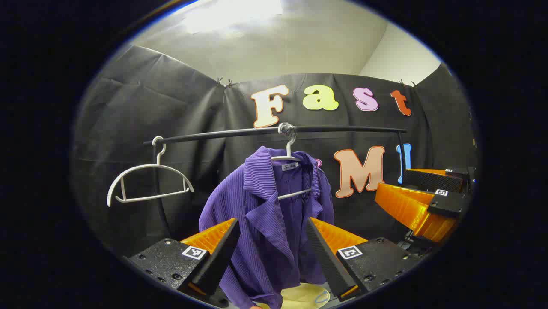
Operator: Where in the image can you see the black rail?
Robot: (274,131)
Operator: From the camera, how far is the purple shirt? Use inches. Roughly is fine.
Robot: Roughly 7 inches.
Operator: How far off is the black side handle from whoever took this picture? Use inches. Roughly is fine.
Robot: No black side handle in view, so I can't say.
